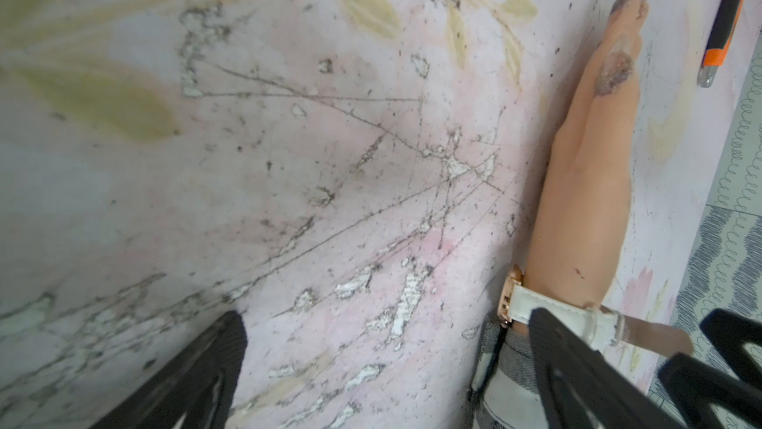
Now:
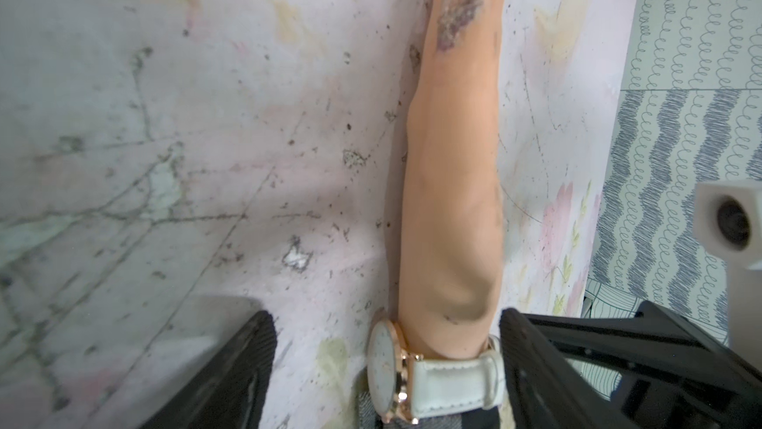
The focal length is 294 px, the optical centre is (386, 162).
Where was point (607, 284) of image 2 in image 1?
hidden
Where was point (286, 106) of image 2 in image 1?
[533, 152]
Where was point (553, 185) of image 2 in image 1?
[639, 262]
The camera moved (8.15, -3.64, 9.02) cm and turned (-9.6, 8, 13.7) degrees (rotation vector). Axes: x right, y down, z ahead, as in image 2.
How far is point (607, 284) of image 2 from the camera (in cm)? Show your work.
Same point in image 1: hidden, so can't triangulate
Depth by eye: about 56.3 cm
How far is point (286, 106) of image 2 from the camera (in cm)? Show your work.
Same point in image 1: (533, 152)
Lens distortion: small
Without the rotation = (533, 152) rotated by (9.6, -8, -13.7) degrees = (476, 75)
Disparity in x = 476 - 286 = 190 px
Pixels from centre = 476 - 386 = 90 px
Depth = (focal length * move right - pixels from centre * move ahead) / disparity = (294 * 8.15 - 90 * 9.02) / 190 = (2396.1 - 811.8) / 190 = 1584.3 / 190 = 8.3 cm
